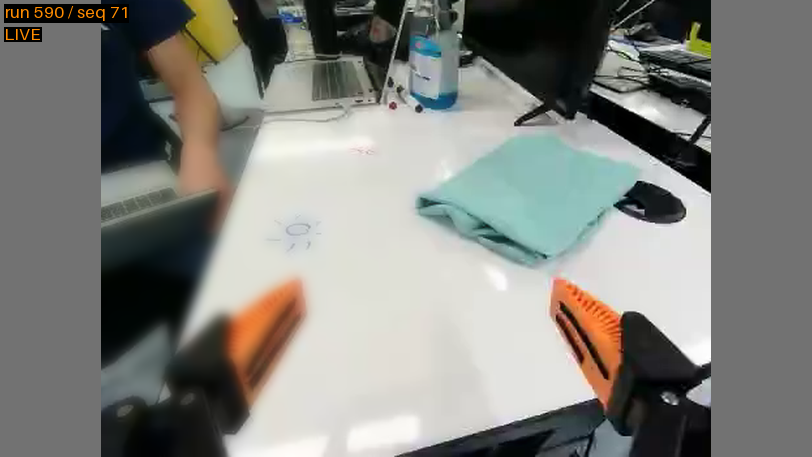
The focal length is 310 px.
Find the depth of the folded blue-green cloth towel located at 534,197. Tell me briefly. Looks like 35.8 centimeters.
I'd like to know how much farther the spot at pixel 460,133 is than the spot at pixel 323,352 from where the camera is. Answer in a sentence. It's 27.7 centimeters farther away.
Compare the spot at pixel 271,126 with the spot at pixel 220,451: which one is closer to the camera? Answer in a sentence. The spot at pixel 220,451 is the nearer one.
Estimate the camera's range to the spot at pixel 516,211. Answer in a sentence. That's 33.7 centimeters.
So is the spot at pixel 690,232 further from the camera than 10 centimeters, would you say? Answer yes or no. yes
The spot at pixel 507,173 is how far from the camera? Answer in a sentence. The spot at pixel 507,173 sits about 40.6 centimeters away.
